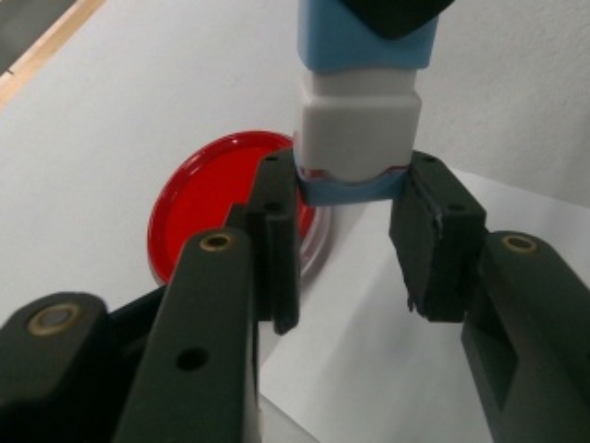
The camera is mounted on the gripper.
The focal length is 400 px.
Operator: depth check: the spot at pixel (198, 288) beyond the small blue-and-white bottle seen at (358, 119)?
Robot: no
Operator: At what distance from the camera does the spot at pixel (373, 155) appear? Measure in cm. Just the number.
Robot: 9.4
Operator: distance camera the spot at pixel (332, 366)
Measure in cm. Just the number.
Robot: 13.0
Operator: The spot at pixel (336, 244) or the spot at pixel (378, 67), which one's closer?
Robot: spot at pixel (378, 67)
Operator: depth of the spot at pixel (386, 89)
Measure in cm. Just the number.
Robot: 8.9
Operator: Camera distance of the spot at pixel (273, 124)? Measure in cm. Just the number.
Robot: 19.6
Operator: Report the point-to-point distance between the spot at pixel (386, 89) and the small blue-and-white bottle seen at (358, 119). Measure in cm. Just the number.
Robot: 0.9
